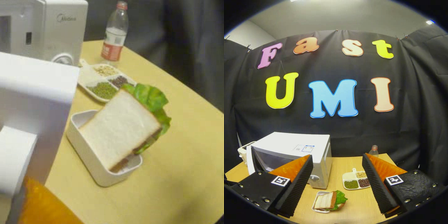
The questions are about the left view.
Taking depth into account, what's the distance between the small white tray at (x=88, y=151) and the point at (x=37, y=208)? Approximately 27.6 centimetres.
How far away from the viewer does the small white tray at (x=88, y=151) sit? That's 37.7 centimetres.
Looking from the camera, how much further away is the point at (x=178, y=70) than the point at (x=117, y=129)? About 69.9 centimetres.
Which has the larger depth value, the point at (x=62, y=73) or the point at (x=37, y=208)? It would be the point at (x=62, y=73).
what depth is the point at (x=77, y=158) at Around 40.1 centimetres.
